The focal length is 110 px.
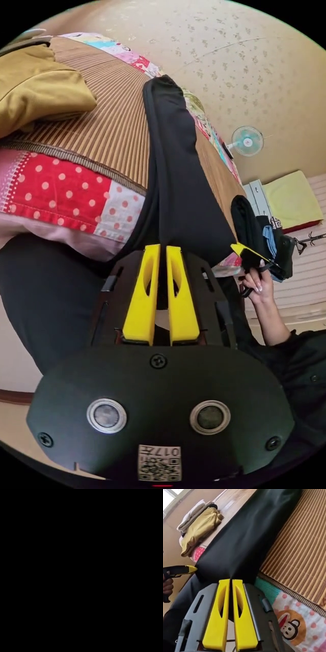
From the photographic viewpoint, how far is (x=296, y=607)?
164mm

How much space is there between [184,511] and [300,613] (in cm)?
161.9

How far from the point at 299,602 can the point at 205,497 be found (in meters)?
1.671

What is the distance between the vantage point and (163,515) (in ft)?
3.444

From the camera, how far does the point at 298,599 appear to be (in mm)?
166

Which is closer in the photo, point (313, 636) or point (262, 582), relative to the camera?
point (313, 636)

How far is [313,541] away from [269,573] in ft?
0.394

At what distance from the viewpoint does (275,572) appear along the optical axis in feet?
0.699

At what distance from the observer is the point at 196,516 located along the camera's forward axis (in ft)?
2.122

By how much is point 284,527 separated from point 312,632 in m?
0.245

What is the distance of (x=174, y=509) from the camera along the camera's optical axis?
1087 millimetres

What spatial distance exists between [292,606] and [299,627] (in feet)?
0.129

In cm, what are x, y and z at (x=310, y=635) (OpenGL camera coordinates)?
(11.2, -9.9, -13.4)

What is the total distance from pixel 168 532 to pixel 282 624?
159.9 cm

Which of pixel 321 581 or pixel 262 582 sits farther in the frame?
pixel 262 582

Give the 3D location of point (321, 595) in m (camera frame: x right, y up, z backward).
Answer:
(0.130, -0.036, -0.149)

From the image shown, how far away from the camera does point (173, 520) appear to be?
3.737 feet

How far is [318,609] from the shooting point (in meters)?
0.140

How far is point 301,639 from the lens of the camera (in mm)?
142

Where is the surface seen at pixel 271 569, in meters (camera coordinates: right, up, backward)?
(0.056, 0.002, -0.222)
